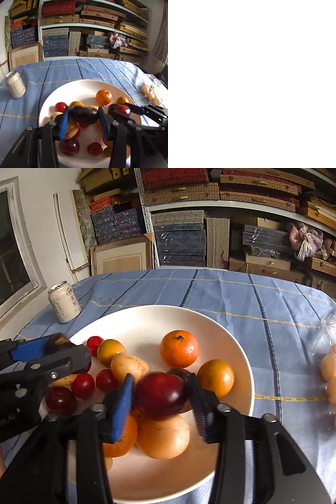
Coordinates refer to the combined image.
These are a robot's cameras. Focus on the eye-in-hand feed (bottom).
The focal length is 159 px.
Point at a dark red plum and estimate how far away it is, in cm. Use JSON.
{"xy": [160, 394], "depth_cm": 9.9}
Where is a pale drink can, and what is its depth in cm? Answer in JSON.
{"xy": [64, 303], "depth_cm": 30.5}
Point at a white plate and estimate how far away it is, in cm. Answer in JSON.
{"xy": [152, 321], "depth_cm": 24.4}
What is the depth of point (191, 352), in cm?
16.7
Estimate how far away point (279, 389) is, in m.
0.147
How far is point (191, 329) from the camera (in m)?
0.217
